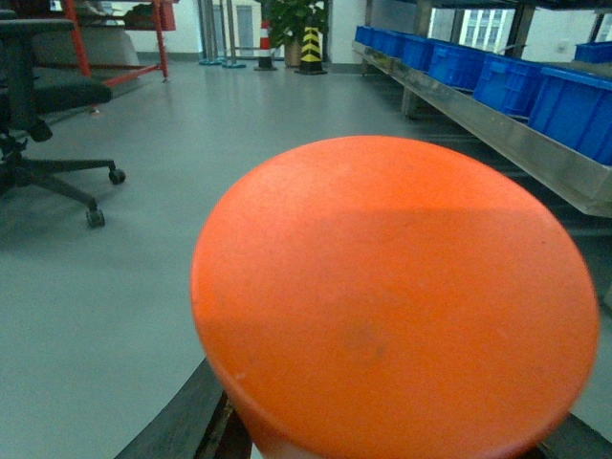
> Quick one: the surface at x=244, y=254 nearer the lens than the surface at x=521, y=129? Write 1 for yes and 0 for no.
1
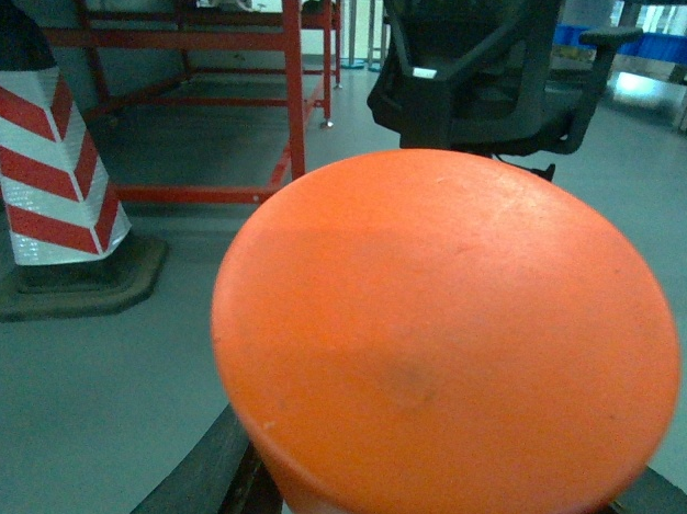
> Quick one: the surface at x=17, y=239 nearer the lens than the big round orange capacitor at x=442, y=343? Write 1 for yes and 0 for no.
0
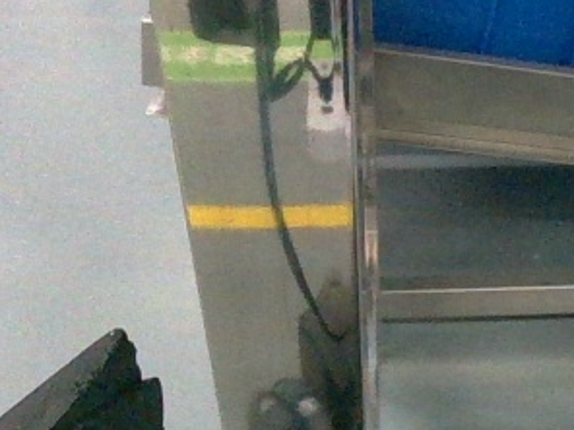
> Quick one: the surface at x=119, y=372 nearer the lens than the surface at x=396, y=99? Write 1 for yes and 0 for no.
1
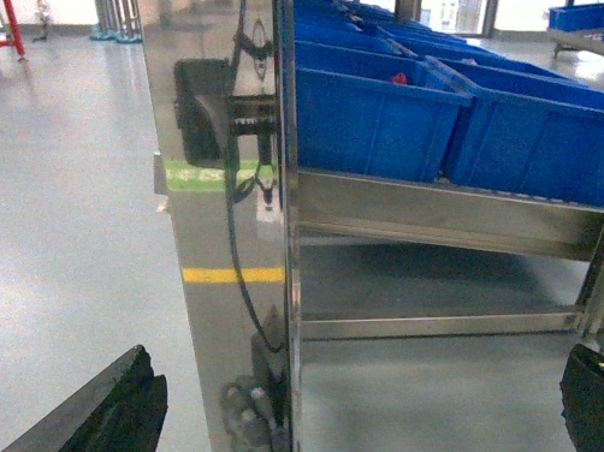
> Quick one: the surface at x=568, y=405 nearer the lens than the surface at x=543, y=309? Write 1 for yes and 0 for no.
1
